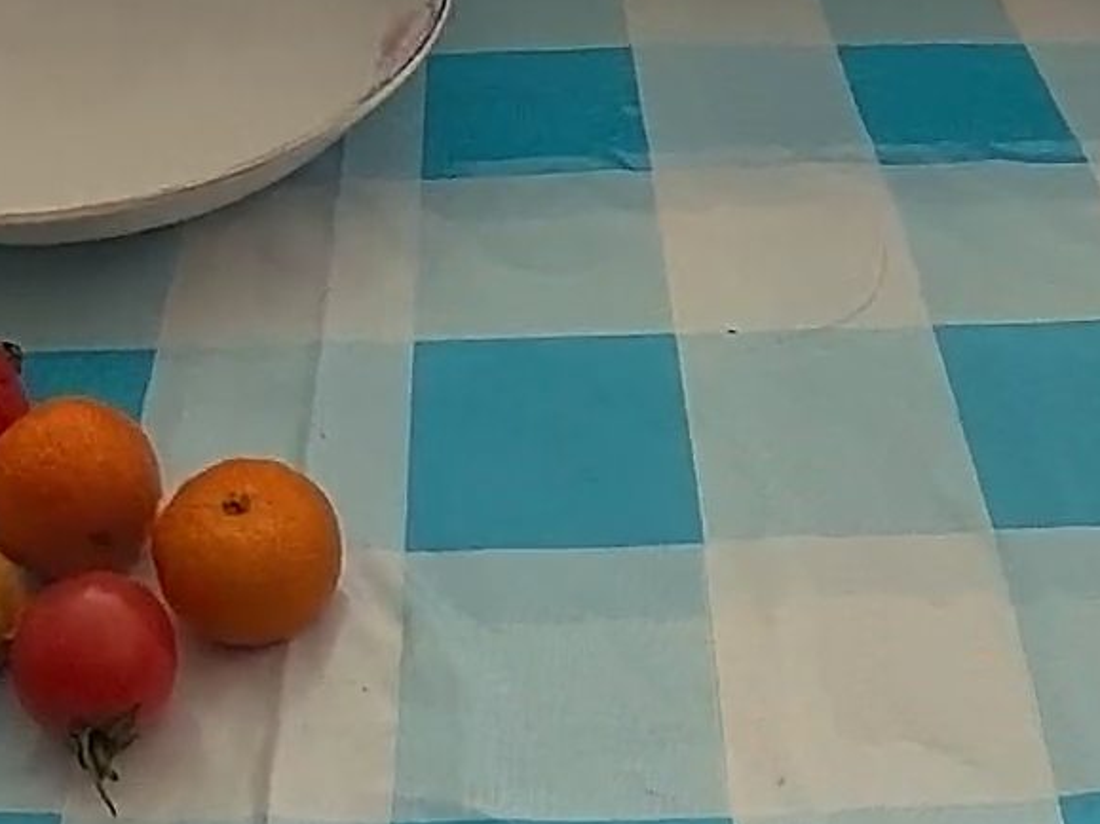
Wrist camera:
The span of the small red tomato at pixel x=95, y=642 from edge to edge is 2.8 centimetres.
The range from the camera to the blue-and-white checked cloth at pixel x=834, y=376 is 28.5 centimetres.
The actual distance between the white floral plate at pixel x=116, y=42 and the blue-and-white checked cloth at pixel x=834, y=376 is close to 21.8 centimetres.
